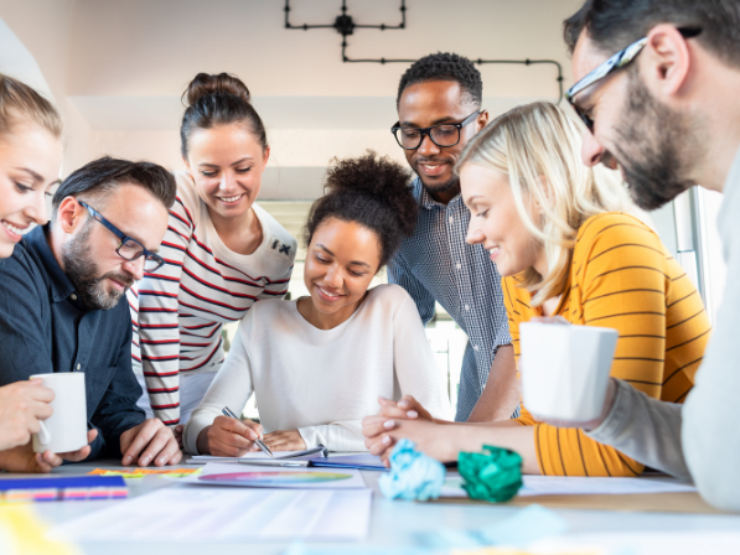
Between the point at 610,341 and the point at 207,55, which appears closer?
the point at 610,341

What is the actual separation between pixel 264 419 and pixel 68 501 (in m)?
1.22

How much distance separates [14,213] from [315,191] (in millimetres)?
3688

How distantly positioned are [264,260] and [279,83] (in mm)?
2278

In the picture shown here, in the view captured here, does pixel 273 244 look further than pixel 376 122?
No

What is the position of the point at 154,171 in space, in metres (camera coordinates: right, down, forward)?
(-0.54, -0.26, 1.59)

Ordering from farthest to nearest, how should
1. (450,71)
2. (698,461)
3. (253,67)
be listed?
(253,67)
(450,71)
(698,461)

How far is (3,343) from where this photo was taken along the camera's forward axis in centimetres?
118

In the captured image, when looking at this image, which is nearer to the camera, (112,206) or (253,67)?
(112,206)

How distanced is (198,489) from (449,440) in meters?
0.45

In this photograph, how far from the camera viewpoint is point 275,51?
4.01 m

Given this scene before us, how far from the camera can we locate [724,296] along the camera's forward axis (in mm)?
641

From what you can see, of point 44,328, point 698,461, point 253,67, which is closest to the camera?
point 698,461

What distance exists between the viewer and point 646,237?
1.07m

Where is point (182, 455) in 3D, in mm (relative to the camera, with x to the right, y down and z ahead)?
(-422, 400, 1432)

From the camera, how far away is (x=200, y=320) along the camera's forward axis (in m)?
2.06

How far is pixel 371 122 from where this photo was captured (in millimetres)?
4342

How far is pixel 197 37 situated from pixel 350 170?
8.02ft

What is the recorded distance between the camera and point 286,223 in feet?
19.0

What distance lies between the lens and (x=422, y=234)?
2093mm

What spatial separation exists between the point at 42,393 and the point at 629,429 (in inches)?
32.3

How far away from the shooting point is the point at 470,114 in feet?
6.60

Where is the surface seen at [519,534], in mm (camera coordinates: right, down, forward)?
(125, 215, 542)
